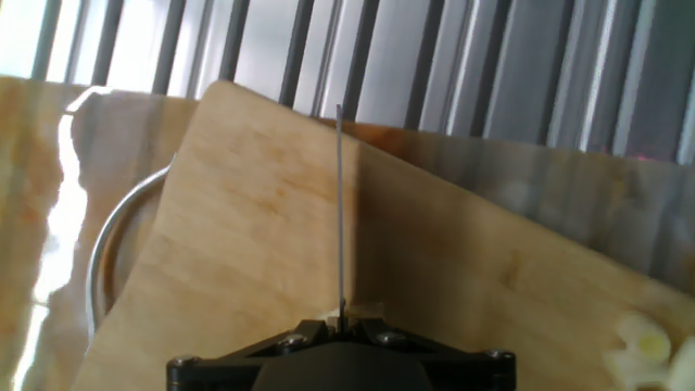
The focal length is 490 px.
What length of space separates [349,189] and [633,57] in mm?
187

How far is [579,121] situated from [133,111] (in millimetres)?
273

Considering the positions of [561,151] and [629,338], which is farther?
[561,151]

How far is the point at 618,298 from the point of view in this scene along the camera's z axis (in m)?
0.277

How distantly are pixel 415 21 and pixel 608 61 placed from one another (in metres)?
0.118

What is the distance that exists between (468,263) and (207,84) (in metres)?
0.192

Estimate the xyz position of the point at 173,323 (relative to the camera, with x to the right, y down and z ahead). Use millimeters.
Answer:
(-105, 78, 290)

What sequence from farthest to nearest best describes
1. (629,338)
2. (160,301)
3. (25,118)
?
1. (25,118)
2. (160,301)
3. (629,338)

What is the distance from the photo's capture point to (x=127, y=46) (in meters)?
0.309

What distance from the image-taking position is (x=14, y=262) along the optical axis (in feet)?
1.025

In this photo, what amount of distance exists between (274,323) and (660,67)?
0.274 metres

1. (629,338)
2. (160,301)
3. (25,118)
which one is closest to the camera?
(629,338)

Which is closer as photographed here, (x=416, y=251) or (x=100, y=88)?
(x=416, y=251)

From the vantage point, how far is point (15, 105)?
0.312 metres

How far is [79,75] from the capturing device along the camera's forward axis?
0.311 metres

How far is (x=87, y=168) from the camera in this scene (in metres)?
0.309

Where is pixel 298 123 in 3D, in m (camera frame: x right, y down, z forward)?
(-0.031, -0.039, 0.285)

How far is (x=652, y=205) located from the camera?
29.2cm

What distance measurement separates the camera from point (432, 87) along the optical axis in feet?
0.984

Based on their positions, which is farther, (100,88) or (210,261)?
(100,88)

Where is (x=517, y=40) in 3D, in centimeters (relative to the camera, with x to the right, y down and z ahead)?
(10.0, -9.1, 29.7)

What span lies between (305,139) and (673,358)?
23.6 centimetres

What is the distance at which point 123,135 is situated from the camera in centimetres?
30.8
